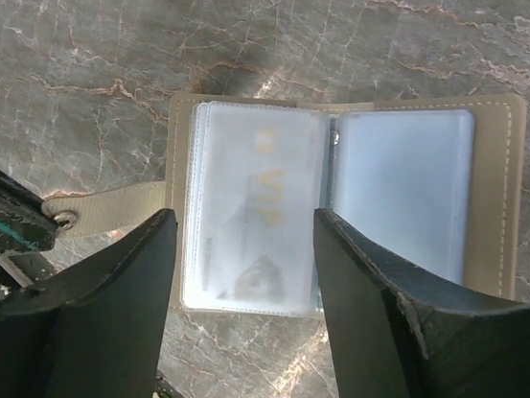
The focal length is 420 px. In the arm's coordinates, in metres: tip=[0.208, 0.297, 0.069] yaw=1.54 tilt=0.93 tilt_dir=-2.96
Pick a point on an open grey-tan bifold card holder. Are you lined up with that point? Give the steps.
Open grey-tan bifold card holder: pixel (400, 192)
Going straight down, the gripper lands at: (271, 207)
Gap right in the picture: about 0.055 m
Gap up in the picture: about 0.009 m
Picture right, in the arm's axes = (cos(yaw), sin(yaw)) = (cos(1.54), sin(1.54)) = (0.031, 1.000)
Picture up, in the arm's axes = (-sin(yaw), cos(yaw)) = (-1.000, 0.031)
Move = gap right * picture right + gap up * picture up = 0.055 * (0.031, 1.000) + 0.009 * (-1.000, 0.031) = (-0.007, 0.055) m
New position = tip + move = (0.208, 0.297) + (-0.007, 0.055) = (0.201, 0.352) m
Length of the move = sqrt((-0.007)^2 + 0.055^2) = 0.055 m
Lined up (within 0.02 m)? 0.055 >= 0.02, so no
